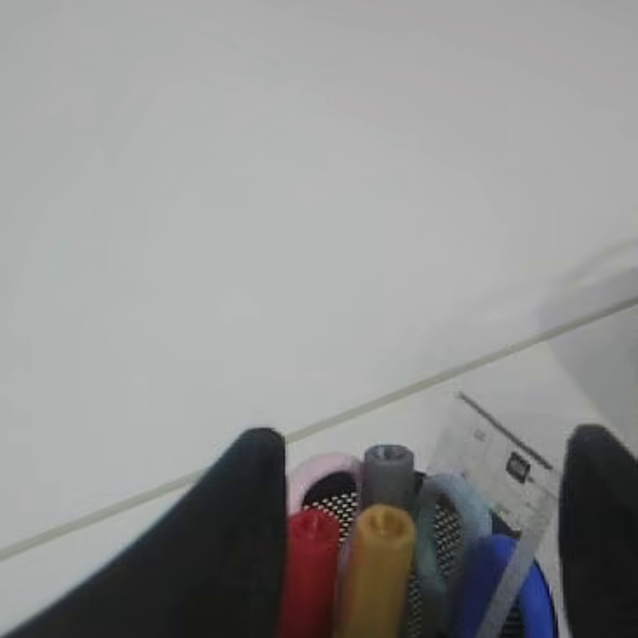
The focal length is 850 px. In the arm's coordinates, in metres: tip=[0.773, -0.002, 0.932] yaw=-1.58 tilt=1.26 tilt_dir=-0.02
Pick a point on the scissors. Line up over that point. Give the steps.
Scissors: pixel (506, 619)
Where the gripper would land: below the picture
Offset right in the picture ≈ 0.021 m
Offset up in the picture ≈ 0.019 m
Picture right, in the arm's axes = (cos(yaw), sin(yaw)) = (cos(-1.58), sin(-1.58)) = (-0.009, -1.000)
Picture up, in the arm's axes = (-sin(yaw), cos(yaw)) = (1.000, -0.009)
Move = offset right * picture right + offset up * picture up = 0.021 * (-0.009, -1.000) + 0.019 * (1.000, -0.009) = (0.019, -0.021) m
Target = tip + move = (0.773, -0.002) + (0.019, -0.021) = (0.792, -0.023) m
Distance to move = sqrt(0.019^2 + (-0.021)^2) = 0.028 m
Lined up before moving (within 0.02 m)? 0.028 >= 0.02, so no
